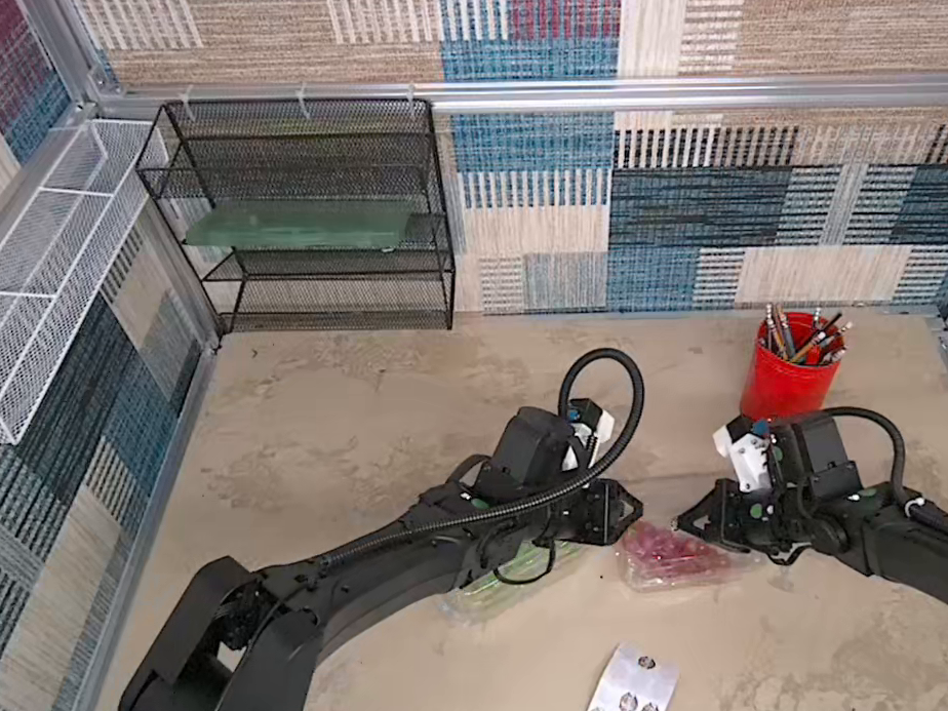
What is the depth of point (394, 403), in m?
1.144
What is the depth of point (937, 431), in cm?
110.0
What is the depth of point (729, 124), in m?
1.027
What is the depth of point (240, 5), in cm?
88.0
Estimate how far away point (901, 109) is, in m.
1.007
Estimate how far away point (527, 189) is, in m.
1.099
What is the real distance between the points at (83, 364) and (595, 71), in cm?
71.8
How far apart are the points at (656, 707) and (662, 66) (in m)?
0.748
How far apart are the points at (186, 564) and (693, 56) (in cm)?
88.5
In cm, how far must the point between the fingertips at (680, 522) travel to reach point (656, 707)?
20.2
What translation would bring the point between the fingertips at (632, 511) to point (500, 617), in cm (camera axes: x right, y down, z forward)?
-15.1, 13.4, 5.6
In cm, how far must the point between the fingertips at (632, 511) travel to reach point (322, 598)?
43.5
